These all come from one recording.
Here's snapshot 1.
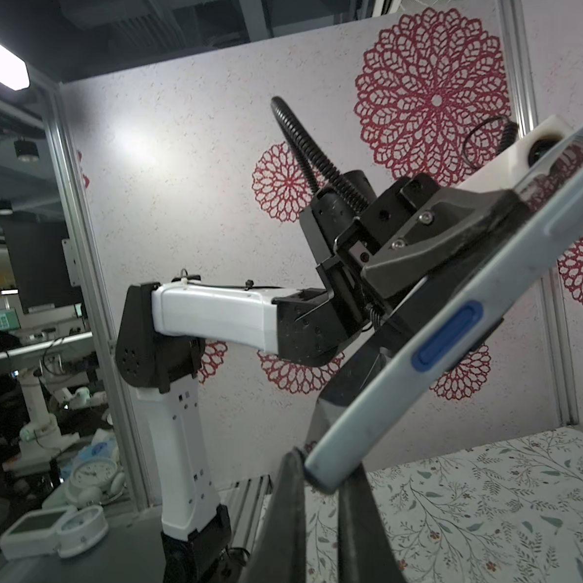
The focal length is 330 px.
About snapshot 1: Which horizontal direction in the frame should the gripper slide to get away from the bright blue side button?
left
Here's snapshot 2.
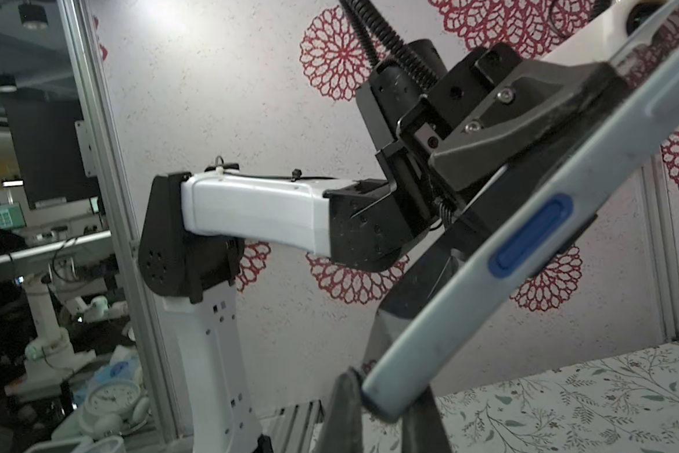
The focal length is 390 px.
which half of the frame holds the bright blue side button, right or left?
right
